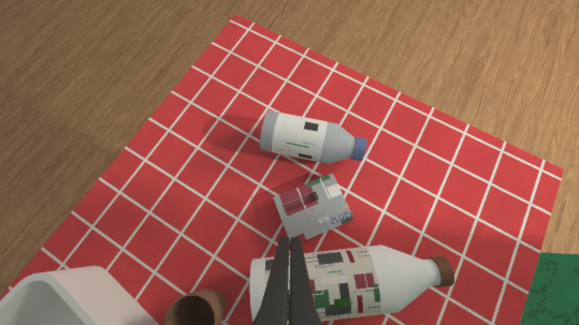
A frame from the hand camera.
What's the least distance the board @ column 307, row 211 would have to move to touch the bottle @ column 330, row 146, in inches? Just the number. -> 0.5
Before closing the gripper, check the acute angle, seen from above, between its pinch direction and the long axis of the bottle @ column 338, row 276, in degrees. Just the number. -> 8
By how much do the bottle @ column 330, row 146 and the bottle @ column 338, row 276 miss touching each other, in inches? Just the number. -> 4.0
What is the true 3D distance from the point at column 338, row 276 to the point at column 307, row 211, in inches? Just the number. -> 3.3
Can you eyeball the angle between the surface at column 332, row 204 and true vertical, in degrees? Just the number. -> 90
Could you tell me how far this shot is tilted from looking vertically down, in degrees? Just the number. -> 16
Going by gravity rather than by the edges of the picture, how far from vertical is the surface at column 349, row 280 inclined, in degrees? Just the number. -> 80
